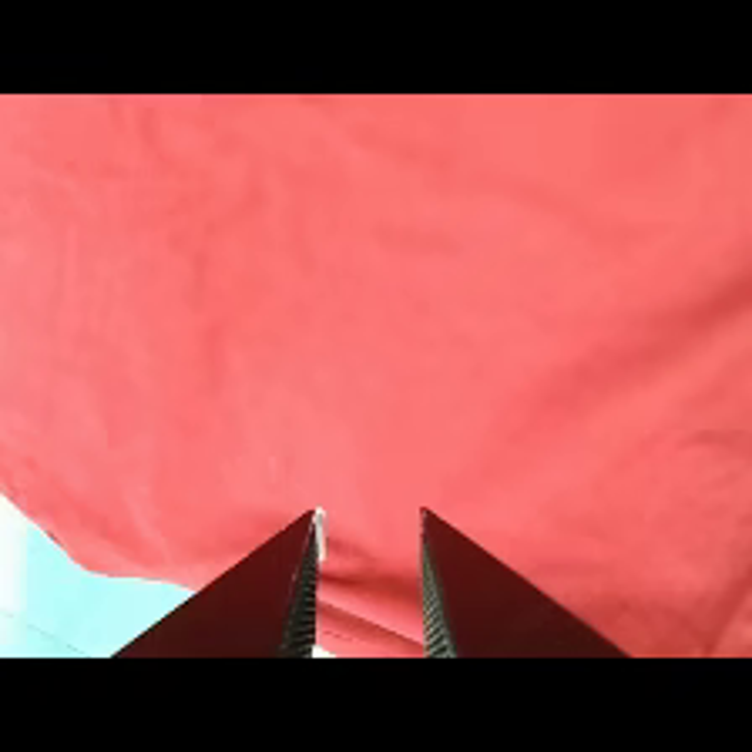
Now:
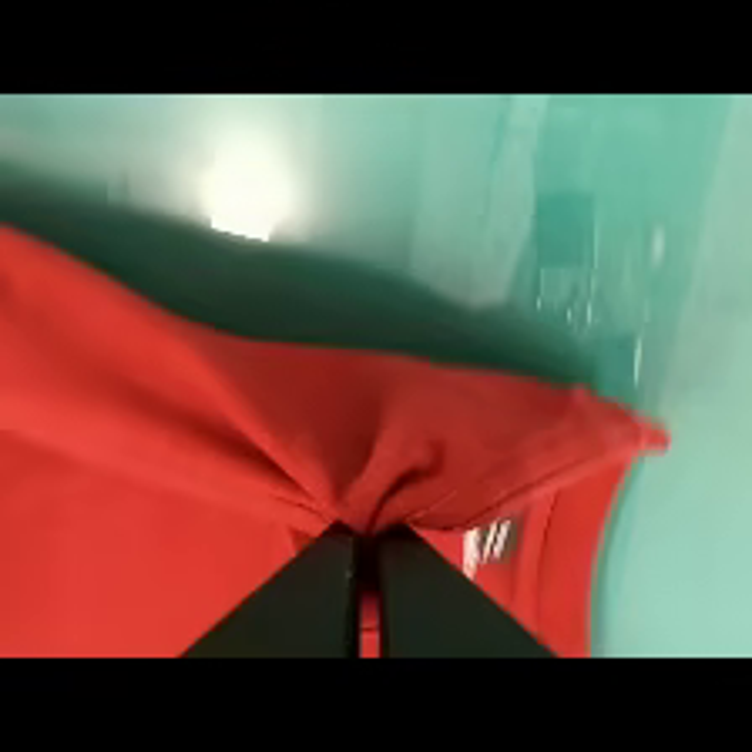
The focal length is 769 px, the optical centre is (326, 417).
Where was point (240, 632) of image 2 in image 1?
on the gripper
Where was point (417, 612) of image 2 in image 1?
on the gripper
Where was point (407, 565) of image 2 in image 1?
on the gripper
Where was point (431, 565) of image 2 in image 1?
on the gripper
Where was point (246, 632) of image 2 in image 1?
on the gripper
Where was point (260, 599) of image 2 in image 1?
on the gripper
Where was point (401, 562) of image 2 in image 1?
on the gripper
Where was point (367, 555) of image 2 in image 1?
on the gripper
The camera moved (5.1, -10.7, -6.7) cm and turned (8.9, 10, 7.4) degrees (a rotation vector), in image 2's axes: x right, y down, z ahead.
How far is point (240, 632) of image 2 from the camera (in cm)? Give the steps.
In image 1: it moves with the camera, so can't triangulate
Depth ≈ 11.0 cm
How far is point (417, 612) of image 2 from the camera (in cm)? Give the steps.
In image 1: it moves with the camera, so can't triangulate
Depth ≈ 11.6 cm
